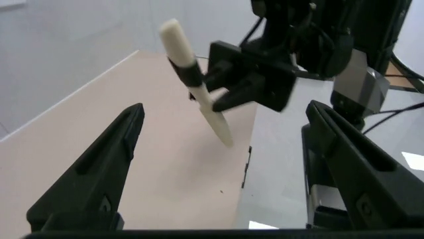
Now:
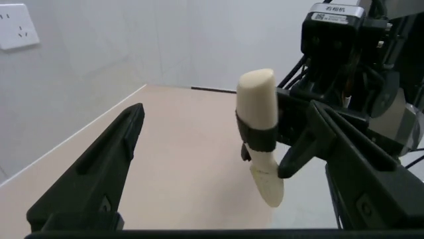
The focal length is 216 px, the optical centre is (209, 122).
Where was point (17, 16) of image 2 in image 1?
out of view
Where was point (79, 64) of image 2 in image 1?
[70, 27]
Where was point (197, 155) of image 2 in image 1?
[185, 117]
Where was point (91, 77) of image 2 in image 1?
[82, 41]
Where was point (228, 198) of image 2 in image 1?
[209, 154]
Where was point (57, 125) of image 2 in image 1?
[52, 86]
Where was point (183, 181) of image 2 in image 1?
[169, 139]
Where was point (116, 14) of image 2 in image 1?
out of view
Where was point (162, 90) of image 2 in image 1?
[155, 57]
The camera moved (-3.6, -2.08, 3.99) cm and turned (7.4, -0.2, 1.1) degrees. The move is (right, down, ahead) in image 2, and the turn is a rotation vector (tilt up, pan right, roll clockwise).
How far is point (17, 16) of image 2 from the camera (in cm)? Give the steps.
In image 1: out of view, so can't triangulate
Depth by eye ≈ 46.2 cm
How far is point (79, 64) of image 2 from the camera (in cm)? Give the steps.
In image 1: (70, 27)
Lens distortion: small
Corrected for the turn = (70, 27) rotated by (-7.4, 0.2, -1.1) degrees = (76, 61)
Parallax in x = 76 - 79 = -3 px, too small to triangulate
Depth by eye ≈ 62.8 cm
